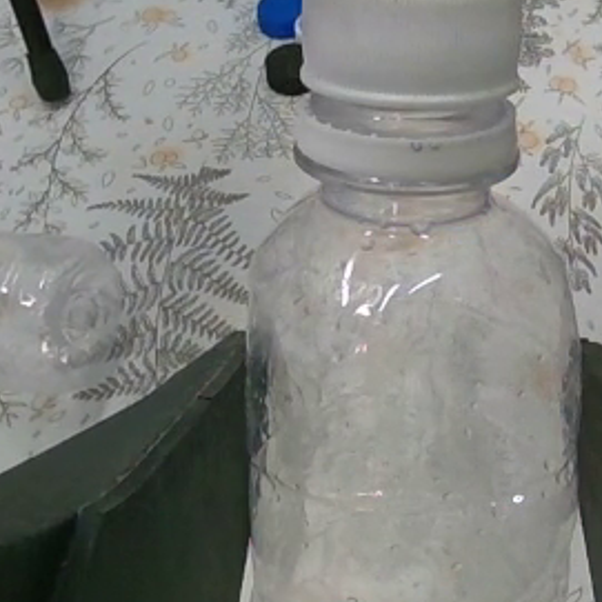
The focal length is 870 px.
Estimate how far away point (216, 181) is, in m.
0.436
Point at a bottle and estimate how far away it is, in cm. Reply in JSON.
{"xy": [412, 327], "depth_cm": 11.8}
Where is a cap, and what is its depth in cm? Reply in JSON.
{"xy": [407, 34], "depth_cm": 10.7}
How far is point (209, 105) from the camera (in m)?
0.467
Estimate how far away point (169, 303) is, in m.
0.392
